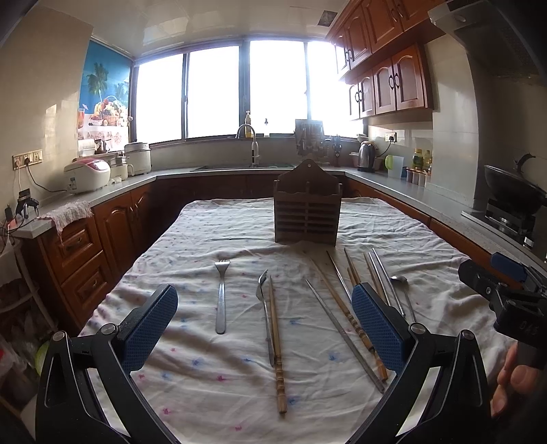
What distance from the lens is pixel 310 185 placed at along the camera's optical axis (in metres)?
0.479

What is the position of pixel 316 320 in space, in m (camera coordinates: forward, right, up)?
(0.251, 0.070, -0.127)

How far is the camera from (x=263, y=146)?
6.245ft

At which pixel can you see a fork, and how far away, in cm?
(221, 297), 30.0 cm

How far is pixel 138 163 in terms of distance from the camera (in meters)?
1.575

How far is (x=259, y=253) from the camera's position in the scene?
425 mm

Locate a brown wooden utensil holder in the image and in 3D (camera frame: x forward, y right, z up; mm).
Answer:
(306, 214), at (448, 94, 20)

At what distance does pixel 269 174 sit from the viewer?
4.727 ft

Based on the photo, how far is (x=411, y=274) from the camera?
324 millimetres

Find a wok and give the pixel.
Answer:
[513, 191]

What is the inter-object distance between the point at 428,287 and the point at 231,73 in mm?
2384

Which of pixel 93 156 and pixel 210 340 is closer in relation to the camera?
pixel 210 340

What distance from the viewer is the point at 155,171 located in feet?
5.807

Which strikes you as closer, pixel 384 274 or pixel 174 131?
pixel 384 274

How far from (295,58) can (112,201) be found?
2190 millimetres

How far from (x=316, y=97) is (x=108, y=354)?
93.80 inches

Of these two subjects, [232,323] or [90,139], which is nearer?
[232,323]

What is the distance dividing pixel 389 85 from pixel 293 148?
108.2 centimetres

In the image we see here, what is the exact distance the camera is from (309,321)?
0.823 ft

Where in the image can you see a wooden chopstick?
(276, 345)

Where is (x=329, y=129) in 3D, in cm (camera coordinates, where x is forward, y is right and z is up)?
(198.6, 70.0, 99.5)

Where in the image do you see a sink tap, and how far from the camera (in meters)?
(254, 143), 1.761 meters
